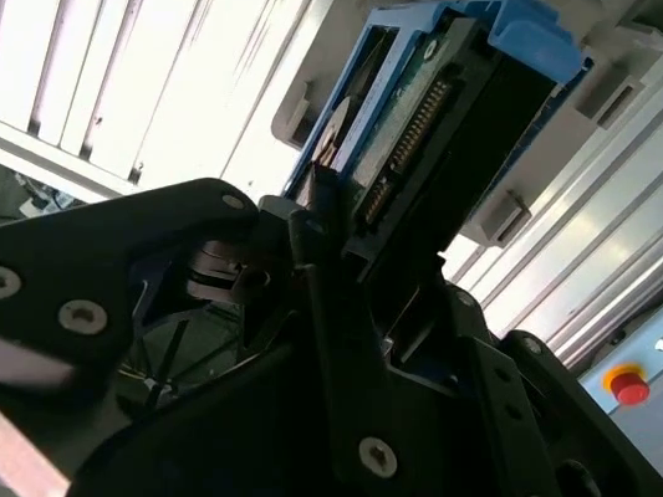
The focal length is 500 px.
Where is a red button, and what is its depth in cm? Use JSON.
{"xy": [628, 387], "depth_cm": 42.5}
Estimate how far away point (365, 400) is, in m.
0.073
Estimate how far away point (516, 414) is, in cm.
8.6
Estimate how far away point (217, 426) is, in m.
0.067
